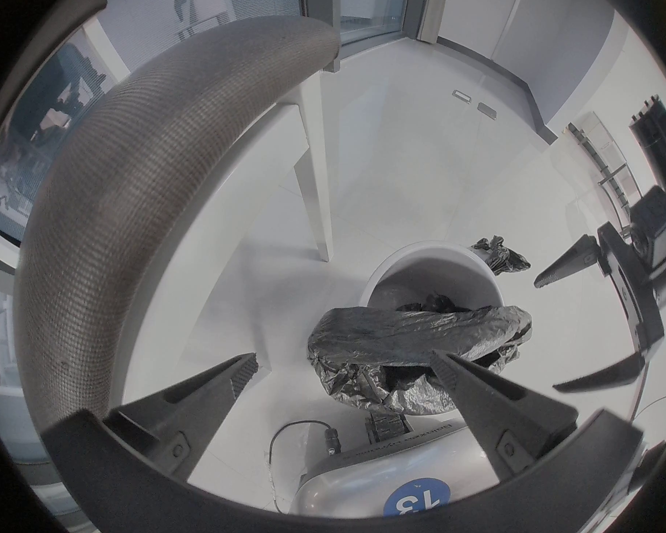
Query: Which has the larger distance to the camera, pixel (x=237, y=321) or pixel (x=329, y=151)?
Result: pixel (x=329, y=151)
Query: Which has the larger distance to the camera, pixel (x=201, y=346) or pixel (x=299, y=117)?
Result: pixel (x=201, y=346)
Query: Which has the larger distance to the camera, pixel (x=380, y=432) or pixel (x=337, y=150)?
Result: pixel (x=337, y=150)
